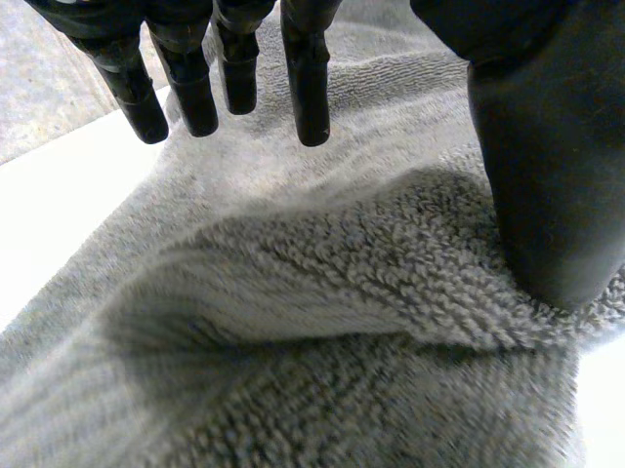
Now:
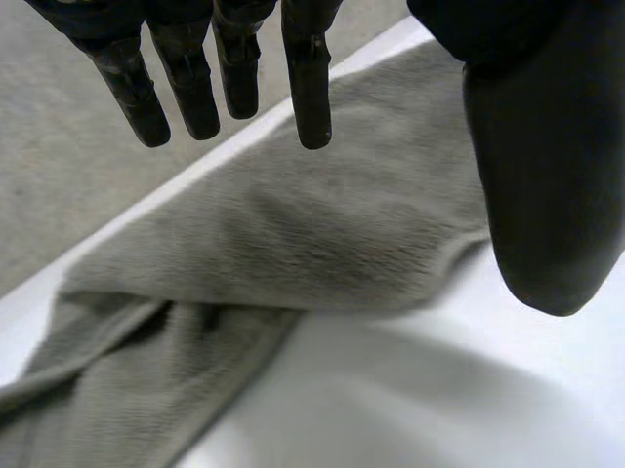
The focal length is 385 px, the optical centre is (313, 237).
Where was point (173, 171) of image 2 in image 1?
[98, 113]
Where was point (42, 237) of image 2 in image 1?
out of view
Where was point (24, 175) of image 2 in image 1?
out of view
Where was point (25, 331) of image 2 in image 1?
out of view
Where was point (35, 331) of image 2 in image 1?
out of view
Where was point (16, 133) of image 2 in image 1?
out of view
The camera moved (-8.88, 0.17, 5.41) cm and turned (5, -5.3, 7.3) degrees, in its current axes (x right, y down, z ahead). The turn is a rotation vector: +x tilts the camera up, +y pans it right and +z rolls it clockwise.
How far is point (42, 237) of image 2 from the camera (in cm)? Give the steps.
In image 1: out of view, so can't triangulate
Depth ≈ 53.3 cm
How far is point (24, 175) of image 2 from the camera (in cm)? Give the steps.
In image 1: out of view, so can't triangulate
Depth ≈ 51.1 cm
